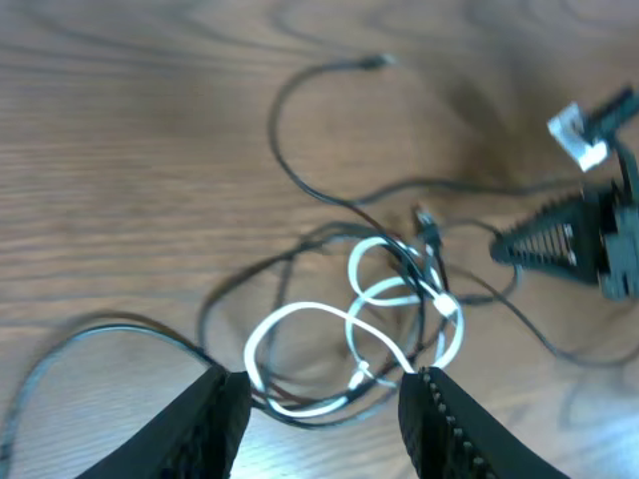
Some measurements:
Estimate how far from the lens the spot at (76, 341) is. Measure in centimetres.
31.3cm.
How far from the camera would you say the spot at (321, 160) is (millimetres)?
406mm.
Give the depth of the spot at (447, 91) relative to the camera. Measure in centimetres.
47.3cm.
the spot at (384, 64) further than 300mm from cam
Yes.
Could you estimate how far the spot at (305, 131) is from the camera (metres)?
0.405m.
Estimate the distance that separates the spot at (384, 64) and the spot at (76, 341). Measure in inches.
14.9in.
